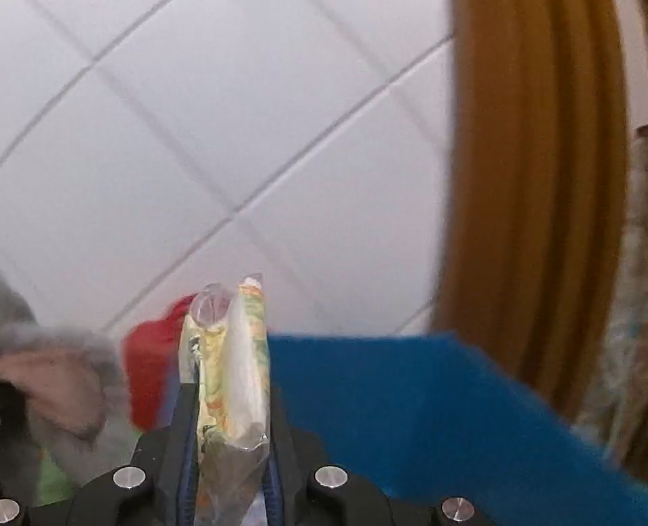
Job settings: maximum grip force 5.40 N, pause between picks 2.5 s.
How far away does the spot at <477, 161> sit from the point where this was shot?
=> 70.9 cm.
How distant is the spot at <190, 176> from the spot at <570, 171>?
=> 73.8 cm.
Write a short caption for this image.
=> A gripper grasps a clear-wrapped package beside a blue container.
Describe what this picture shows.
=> A black robot gripper holds a plastic-wrapped item near a blue container, with a white tiled surface, a ridged brown object and a grey plush-looking item around it.
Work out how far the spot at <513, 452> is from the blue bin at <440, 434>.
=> 16.0 cm.
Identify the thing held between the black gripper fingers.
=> It is a clear plastic package with yellow, green and white colouring.
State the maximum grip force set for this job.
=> 5.40 N
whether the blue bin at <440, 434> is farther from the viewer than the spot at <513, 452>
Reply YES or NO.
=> YES.
